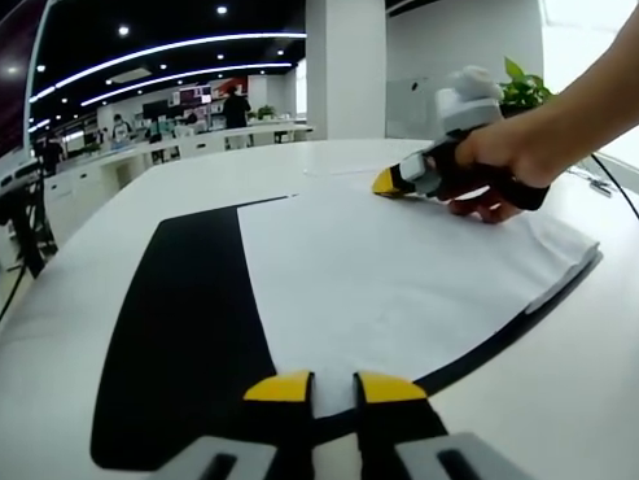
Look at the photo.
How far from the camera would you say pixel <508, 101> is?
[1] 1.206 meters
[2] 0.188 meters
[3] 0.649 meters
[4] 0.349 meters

[3] 0.649 meters

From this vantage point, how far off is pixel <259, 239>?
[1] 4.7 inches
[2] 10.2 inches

[2] 10.2 inches

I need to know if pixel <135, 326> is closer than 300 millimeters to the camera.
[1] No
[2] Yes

[2] Yes

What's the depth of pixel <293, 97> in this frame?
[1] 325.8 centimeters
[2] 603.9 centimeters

[2] 603.9 centimeters

